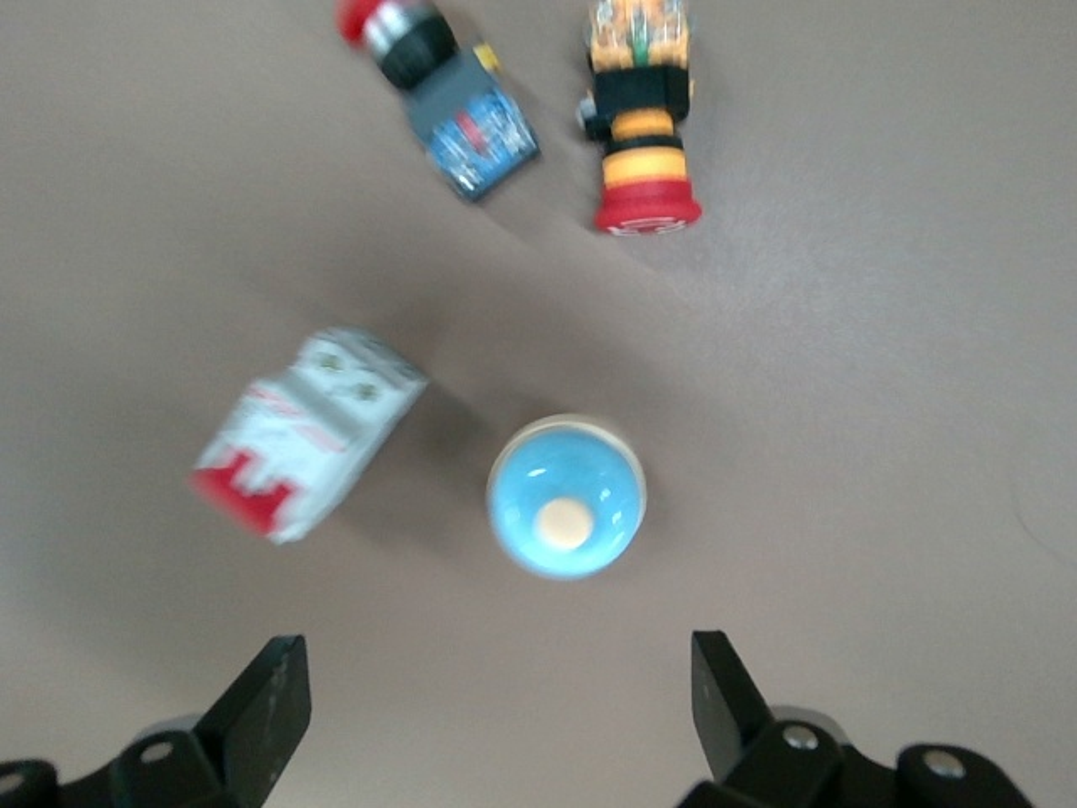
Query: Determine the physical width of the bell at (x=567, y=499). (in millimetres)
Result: It's about 63 millimeters across.
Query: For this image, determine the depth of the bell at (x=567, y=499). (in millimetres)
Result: 237 millimeters.
